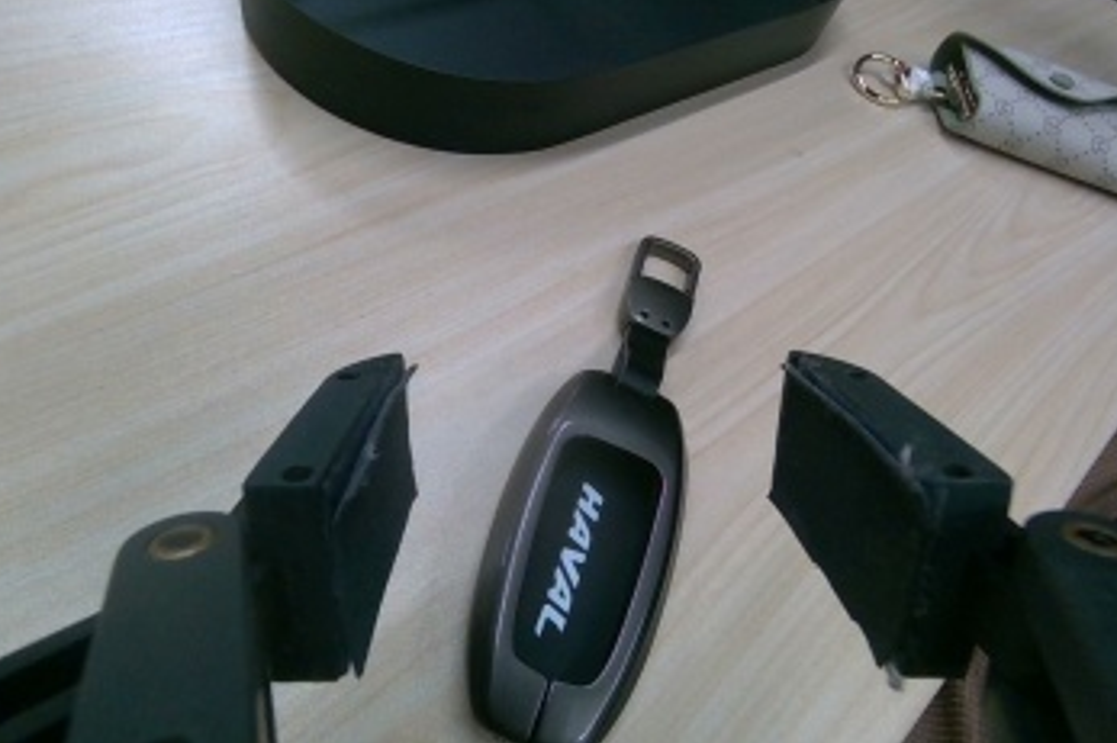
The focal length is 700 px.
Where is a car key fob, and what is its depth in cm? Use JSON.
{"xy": [581, 541], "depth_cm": 15.4}
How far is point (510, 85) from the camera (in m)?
0.215
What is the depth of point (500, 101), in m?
0.219
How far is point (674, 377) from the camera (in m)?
0.205
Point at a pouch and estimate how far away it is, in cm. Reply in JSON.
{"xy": [1012, 101], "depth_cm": 30.8}
